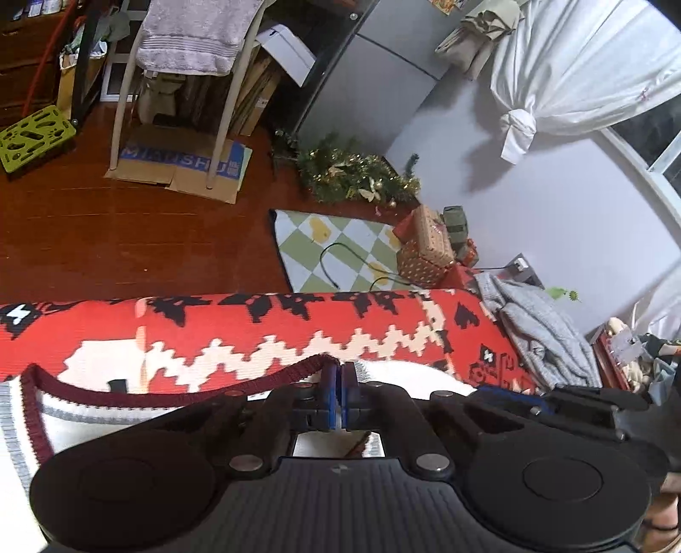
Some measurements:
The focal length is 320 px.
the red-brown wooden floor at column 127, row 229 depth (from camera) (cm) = 70.7
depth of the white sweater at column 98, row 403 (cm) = 11.2
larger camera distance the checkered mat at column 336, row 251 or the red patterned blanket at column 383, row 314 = checkered mat
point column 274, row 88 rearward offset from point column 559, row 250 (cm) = 14.1
